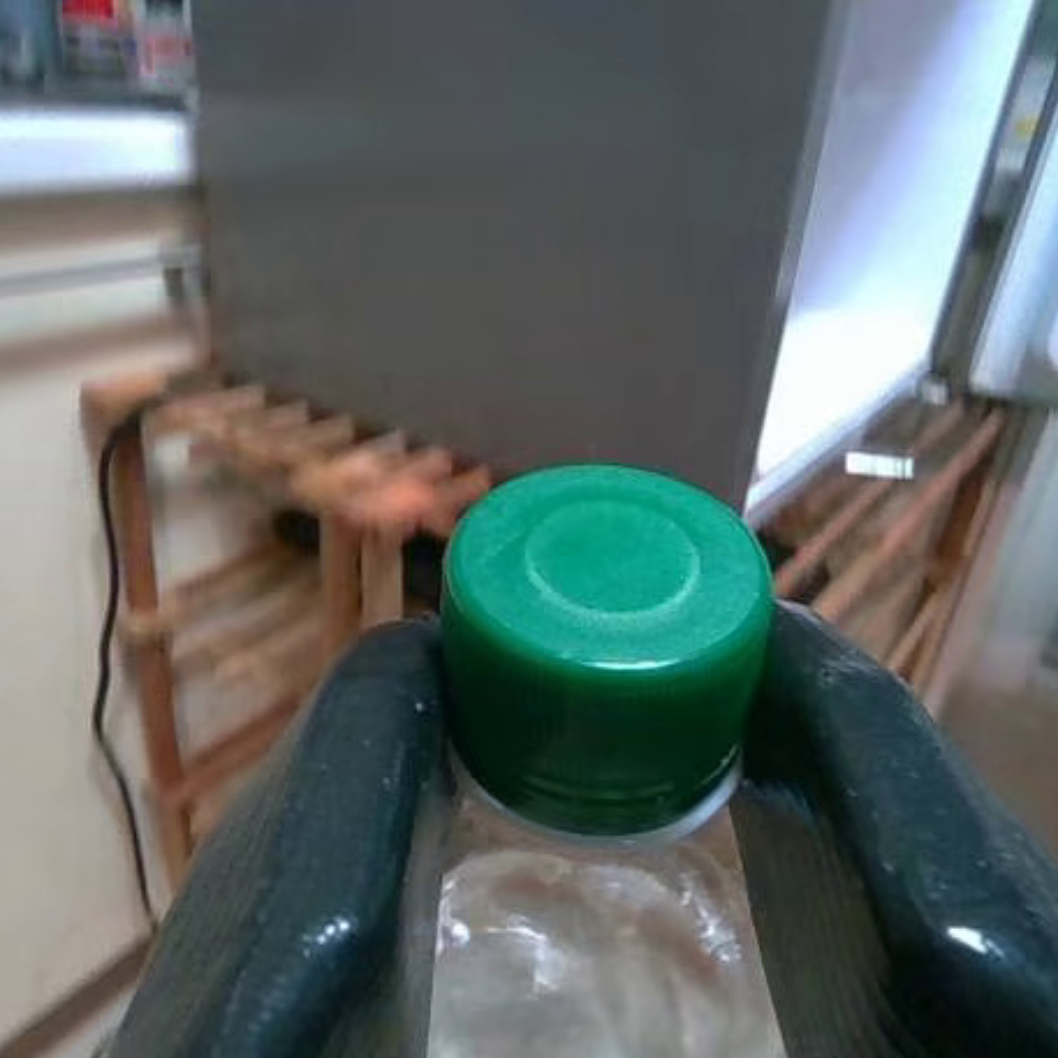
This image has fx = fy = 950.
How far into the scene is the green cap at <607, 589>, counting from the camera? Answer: About 0.078 m
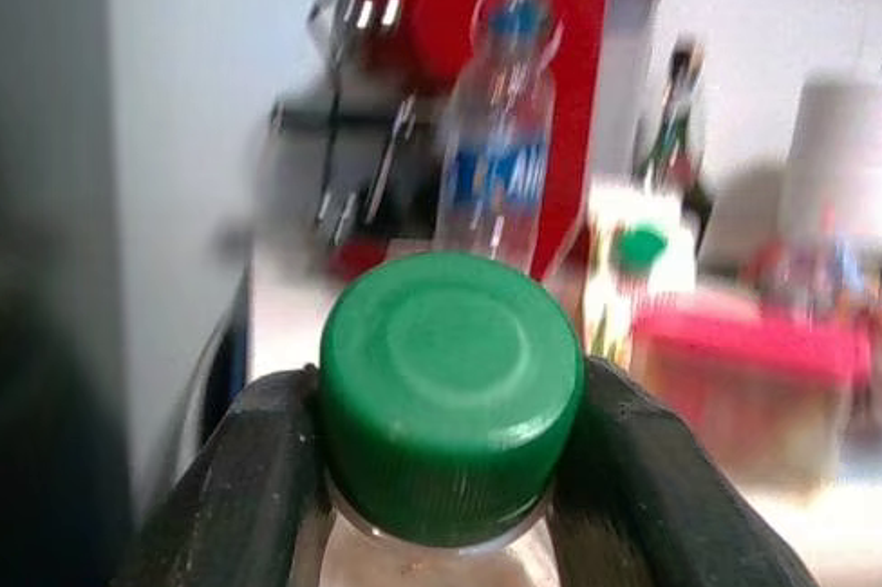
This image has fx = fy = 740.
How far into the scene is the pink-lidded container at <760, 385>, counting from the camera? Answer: About 0.315 m
